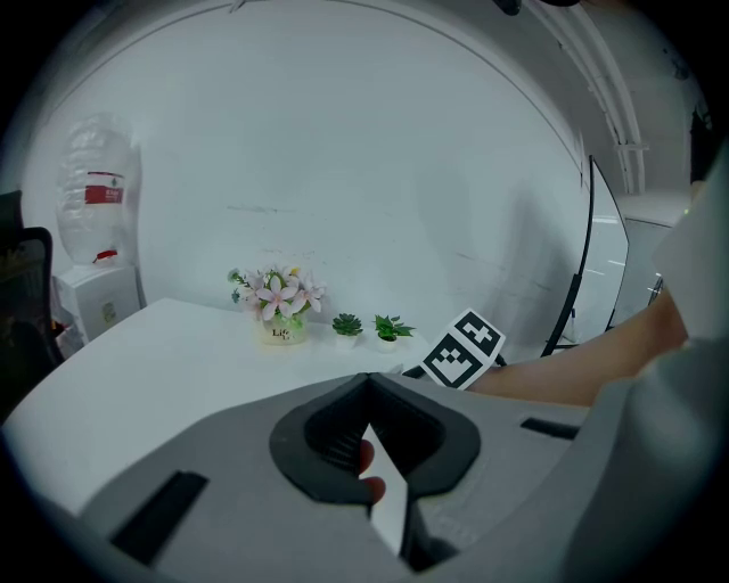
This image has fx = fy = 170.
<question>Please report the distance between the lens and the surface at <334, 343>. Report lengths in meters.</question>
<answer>I'd say 0.439 meters.</answer>
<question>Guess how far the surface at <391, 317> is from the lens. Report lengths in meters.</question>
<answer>0.623 meters.</answer>
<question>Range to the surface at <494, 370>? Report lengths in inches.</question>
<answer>6.9 inches, roughly.</answer>
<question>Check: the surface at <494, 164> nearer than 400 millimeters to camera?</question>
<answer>no</answer>
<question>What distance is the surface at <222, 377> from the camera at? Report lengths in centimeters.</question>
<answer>Close to 24.0 centimeters.</answer>
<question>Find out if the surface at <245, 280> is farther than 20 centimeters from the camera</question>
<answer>yes</answer>
